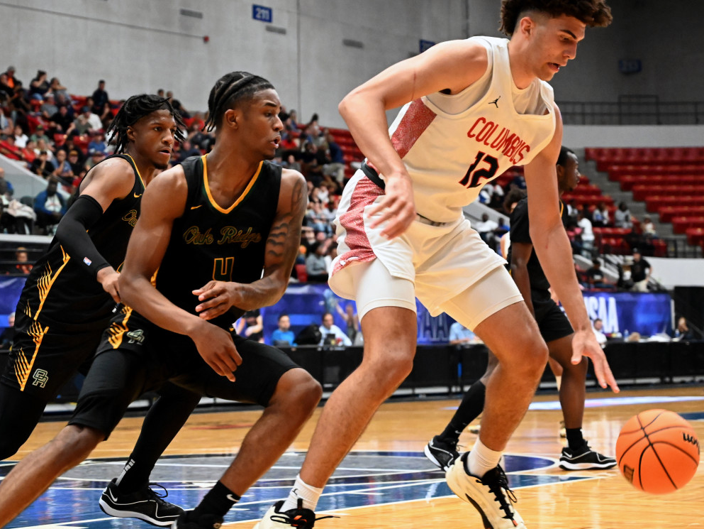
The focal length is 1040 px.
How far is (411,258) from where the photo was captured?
13.4 feet

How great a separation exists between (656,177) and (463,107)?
29.2 meters

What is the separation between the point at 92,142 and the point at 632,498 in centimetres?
1599

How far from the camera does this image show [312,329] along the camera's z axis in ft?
50.3

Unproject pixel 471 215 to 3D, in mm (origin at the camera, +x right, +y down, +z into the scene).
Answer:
(3044, -1244, 26642)

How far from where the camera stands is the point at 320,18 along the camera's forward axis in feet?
95.1

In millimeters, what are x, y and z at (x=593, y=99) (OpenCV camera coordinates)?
(8201, -5600, 35740)

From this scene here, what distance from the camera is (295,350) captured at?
14.4 meters

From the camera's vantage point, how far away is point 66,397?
12779 millimetres

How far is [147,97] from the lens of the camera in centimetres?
506

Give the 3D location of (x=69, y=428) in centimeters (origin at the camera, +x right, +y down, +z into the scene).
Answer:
(-106, 62, 391)

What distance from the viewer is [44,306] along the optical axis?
15.3ft

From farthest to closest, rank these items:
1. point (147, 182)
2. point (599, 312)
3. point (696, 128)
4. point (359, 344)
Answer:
point (696, 128), point (599, 312), point (359, 344), point (147, 182)

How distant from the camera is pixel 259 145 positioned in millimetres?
4108

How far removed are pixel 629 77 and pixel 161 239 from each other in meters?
34.7

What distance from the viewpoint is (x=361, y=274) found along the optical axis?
399cm

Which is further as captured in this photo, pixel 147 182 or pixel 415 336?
pixel 147 182

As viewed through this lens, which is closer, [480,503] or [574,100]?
[480,503]

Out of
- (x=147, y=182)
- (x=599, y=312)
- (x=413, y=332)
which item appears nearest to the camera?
(x=413, y=332)

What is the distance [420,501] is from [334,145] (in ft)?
66.2

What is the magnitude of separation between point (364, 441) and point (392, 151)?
20.3ft

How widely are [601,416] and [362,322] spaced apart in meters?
8.60

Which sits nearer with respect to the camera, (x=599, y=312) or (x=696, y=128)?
(x=599, y=312)
